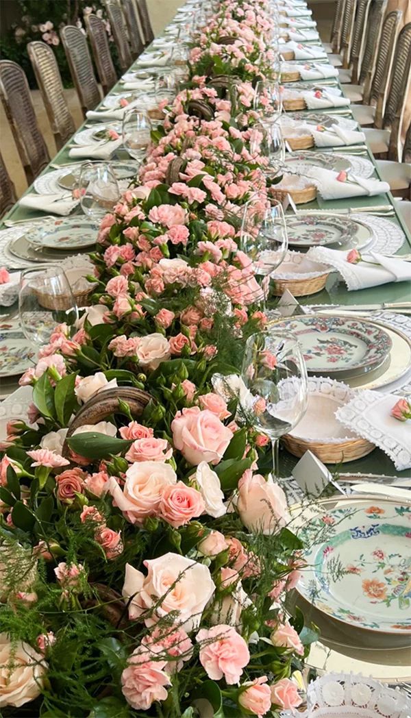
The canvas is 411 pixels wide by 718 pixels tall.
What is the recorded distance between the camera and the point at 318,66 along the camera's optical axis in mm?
3619

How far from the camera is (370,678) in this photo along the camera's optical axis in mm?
733

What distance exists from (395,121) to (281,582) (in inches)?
128

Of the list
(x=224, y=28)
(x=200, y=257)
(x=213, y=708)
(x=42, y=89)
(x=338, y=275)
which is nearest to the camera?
(x=213, y=708)

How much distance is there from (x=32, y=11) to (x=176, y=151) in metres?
6.73

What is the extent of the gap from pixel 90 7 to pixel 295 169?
241 inches

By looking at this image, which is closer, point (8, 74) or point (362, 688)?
point (362, 688)

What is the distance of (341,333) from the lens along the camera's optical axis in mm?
1413

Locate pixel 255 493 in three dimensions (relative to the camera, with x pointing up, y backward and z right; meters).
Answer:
(-0.12, -0.70, 0.04)

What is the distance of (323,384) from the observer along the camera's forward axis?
4.03ft

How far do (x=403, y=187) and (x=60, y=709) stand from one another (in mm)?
2963

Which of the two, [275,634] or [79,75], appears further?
[79,75]

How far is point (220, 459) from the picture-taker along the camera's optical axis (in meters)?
0.75

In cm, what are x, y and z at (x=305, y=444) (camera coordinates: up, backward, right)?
(-12, -108, 14)

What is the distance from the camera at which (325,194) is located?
2117 mm

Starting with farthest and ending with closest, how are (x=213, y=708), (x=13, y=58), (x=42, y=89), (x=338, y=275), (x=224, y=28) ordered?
(x=13, y=58)
(x=42, y=89)
(x=224, y=28)
(x=338, y=275)
(x=213, y=708)

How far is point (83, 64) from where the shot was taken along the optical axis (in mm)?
4094

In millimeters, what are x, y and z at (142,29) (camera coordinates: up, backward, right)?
(2576, -6121, -491)

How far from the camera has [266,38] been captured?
3.06 metres

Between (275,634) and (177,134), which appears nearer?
(275,634)

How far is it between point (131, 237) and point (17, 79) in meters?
2.20

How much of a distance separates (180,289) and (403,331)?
1.62 feet

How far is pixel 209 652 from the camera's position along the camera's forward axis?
0.55m
